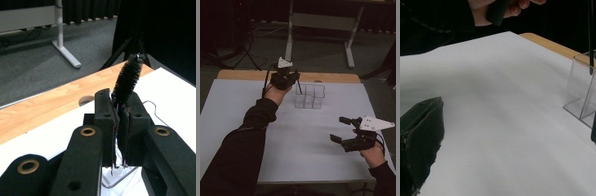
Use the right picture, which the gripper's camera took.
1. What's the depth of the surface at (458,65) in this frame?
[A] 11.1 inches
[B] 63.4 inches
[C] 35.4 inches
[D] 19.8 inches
D
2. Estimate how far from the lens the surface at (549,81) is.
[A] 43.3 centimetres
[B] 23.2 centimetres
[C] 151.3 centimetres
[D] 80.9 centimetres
A
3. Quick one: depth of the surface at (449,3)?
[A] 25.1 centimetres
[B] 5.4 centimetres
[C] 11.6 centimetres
A
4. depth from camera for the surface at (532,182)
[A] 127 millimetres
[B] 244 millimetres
B
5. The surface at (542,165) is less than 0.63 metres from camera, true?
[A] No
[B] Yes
B
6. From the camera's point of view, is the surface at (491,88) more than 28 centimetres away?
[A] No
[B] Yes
B
